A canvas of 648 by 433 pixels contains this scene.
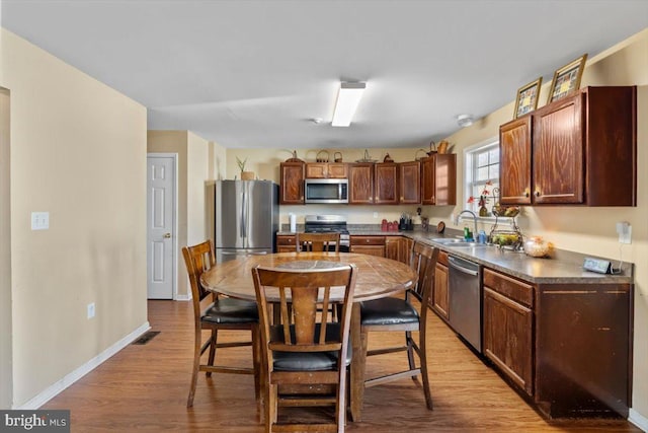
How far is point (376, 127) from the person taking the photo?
4.44m

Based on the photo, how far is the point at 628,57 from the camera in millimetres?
2143

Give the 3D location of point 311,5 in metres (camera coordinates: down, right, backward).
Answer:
(-1.06, -0.06, -1.80)

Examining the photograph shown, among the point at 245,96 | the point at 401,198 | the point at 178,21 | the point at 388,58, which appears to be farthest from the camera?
the point at 401,198

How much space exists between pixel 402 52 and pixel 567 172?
4.22 feet

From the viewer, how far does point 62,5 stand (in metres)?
1.81

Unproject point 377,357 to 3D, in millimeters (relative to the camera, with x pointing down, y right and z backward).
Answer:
(1164, 440, -2971)

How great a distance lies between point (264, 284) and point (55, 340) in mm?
1813

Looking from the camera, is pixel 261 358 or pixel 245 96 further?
pixel 245 96

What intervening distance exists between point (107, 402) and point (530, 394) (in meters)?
2.63

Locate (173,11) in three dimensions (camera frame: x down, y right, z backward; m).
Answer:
(-1.06, -0.78, -1.86)

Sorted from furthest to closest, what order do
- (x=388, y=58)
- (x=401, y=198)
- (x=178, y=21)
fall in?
(x=401, y=198), (x=388, y=58), (x=178, y=21)

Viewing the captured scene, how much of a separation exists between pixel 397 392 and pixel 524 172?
6.02 feet

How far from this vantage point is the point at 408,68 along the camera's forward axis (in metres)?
2.60

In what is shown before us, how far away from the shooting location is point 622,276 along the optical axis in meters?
2.08

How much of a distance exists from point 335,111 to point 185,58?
146cm

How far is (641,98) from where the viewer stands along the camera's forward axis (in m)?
2.04

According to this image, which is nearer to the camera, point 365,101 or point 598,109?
point 598,109

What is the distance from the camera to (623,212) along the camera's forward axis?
216 centimetres

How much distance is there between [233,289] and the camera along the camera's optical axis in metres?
1.85

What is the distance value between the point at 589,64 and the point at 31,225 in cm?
378

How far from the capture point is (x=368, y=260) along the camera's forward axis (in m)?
2.91
